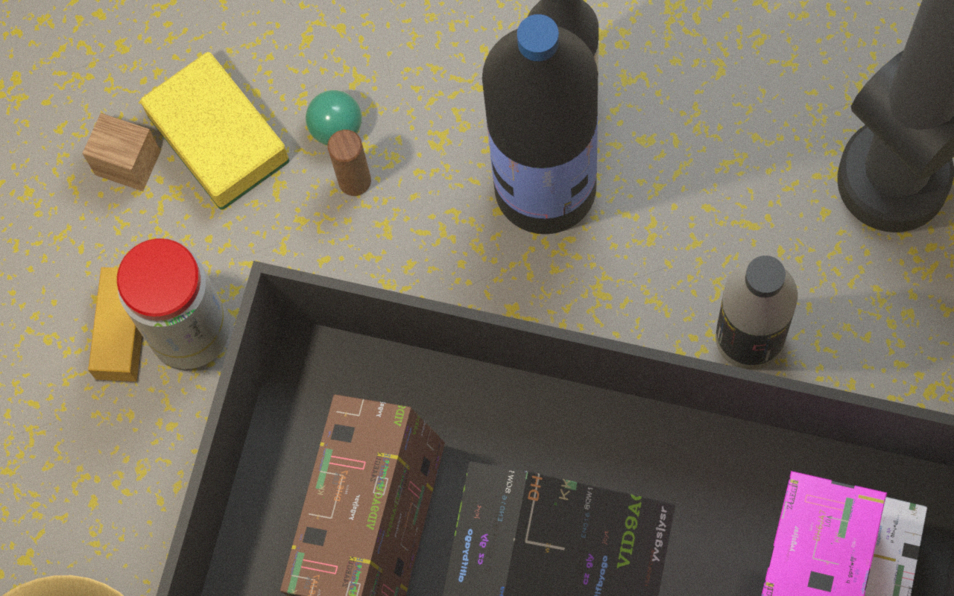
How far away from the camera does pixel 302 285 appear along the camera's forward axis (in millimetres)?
1725

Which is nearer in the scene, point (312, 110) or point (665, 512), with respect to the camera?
point (665, 512)

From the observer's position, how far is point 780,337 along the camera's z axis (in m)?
1.734

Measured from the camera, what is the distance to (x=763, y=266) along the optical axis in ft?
5.422

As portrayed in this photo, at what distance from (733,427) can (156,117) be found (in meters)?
0.557

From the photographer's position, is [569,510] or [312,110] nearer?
[569,510]

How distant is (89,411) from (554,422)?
1.284 feet

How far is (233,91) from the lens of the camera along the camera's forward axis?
1.860 m

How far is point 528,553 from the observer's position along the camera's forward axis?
1.505 m

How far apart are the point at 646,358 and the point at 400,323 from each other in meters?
0.210

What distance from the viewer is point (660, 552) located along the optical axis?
5.249 feet

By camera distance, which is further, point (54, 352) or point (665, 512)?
point (54, 352)

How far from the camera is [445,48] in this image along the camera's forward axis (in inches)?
74.90

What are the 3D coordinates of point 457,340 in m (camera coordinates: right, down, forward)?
(-0.016, 0.034, 1.766)

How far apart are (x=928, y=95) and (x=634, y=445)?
383mm

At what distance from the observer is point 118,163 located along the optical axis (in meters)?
1.828

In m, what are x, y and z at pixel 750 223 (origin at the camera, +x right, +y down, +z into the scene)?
(0.232, -0.063, 1.839)

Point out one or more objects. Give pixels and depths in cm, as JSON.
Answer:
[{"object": "ball", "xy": [332, 115], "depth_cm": 183.6}, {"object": "bottle", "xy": [542, 125], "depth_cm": 162.0}]
